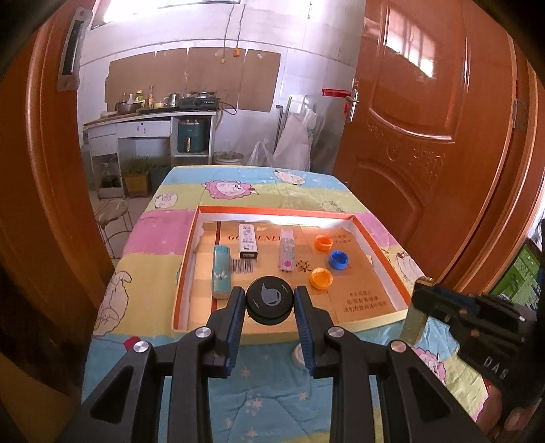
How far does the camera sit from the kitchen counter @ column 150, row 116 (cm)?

118.0 cm

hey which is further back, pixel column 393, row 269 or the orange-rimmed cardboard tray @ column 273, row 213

the orange-rimmed cardboard tray @ column 273, row 213

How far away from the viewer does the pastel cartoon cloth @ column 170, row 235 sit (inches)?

12.4 in

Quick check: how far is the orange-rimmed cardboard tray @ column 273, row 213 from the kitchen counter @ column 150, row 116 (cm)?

149.3 cm

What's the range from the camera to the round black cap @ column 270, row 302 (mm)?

119 mm

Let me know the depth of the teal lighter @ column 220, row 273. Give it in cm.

25.2 cm

